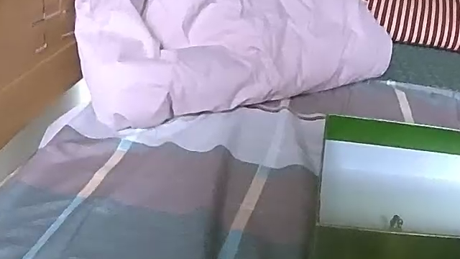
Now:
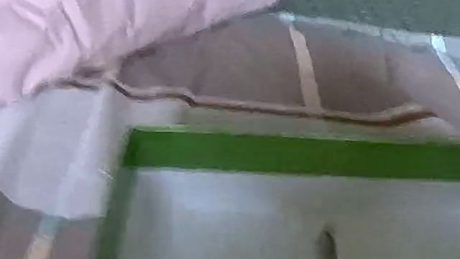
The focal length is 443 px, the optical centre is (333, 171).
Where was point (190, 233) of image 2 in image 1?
[350, 178]
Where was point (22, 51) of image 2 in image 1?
[236, 80]
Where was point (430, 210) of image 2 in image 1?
out of view
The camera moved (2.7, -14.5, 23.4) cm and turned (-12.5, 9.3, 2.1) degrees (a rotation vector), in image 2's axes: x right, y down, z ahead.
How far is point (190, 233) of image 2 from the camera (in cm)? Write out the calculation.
Match in image 1: (350, 178)
Lens distortion: too large to triangulate
Depth ≈ 27.7 cm
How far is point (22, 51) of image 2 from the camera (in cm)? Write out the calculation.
Match in image 1: (236, 80)
Lens distortion: too large to triangulate
Depth ≈ 29.9 cm
